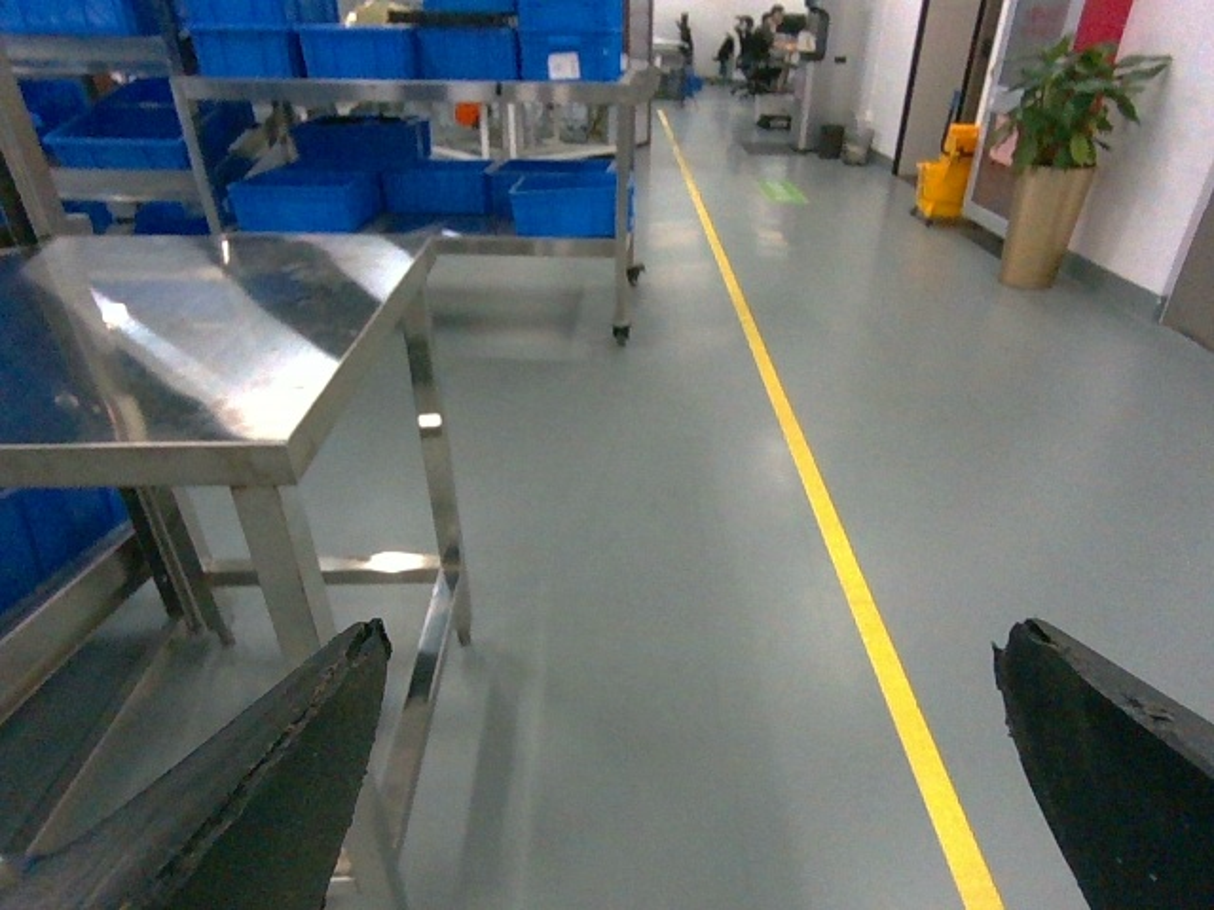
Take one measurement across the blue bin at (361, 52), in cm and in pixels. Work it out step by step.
Real size ≈ 35.5 cm
Endpoints: (302, 52), (416, 52)
Size in pixels = 416 − 302 = 114 px
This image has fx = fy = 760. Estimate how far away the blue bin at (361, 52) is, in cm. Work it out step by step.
Distance from the camera = focal length × real size ÷ size in pixels = 760 × 35.5 ÷ 114 = 236.7 cm
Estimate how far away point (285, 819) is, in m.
0.075
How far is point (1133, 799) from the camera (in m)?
0.078
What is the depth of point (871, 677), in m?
1.422
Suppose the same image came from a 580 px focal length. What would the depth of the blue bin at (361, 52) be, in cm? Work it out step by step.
Distance from the camera = focal length × real size ÷ size in pixels = 580 × 35.5 ÷ 114 = 180.6 cm
